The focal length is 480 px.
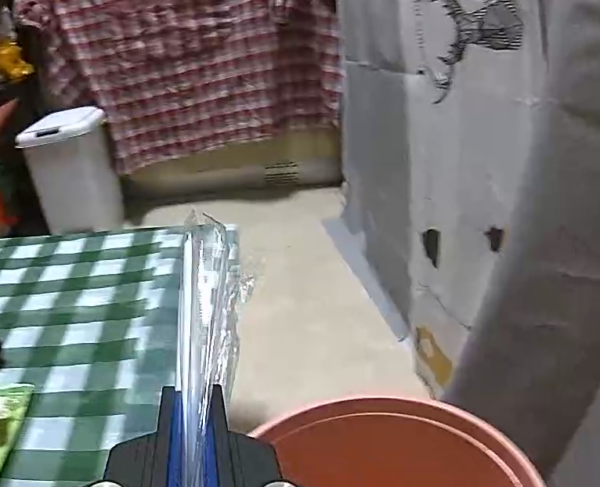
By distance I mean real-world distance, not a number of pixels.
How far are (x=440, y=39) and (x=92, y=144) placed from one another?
0.847m

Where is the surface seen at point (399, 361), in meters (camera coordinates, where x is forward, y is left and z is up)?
(0.803, -0.176, -0.197)

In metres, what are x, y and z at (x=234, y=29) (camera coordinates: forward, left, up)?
(1.149, 0.144, 0.554)

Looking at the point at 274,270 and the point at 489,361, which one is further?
the point at 274,270

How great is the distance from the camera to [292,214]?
51.55 inches

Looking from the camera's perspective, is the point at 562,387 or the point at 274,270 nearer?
the point at 562,387

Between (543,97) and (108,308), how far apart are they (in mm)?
412

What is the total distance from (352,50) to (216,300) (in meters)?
0.999

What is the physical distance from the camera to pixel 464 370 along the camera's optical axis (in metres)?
0.437

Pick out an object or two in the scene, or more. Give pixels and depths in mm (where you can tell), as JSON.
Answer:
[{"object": "pink bucket", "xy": [417, 477], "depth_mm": 371}, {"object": "clear plastic sleeve", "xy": [207, 312]}]

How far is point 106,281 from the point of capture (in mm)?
460

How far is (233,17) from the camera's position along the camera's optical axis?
113.6 centimetres

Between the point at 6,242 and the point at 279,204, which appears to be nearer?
the point at 6,242

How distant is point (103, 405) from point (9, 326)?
162 mm

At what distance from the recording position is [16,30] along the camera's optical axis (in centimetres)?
102.4

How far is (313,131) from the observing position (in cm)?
134.7

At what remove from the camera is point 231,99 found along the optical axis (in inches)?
48.13

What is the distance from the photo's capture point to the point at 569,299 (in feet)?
1.083
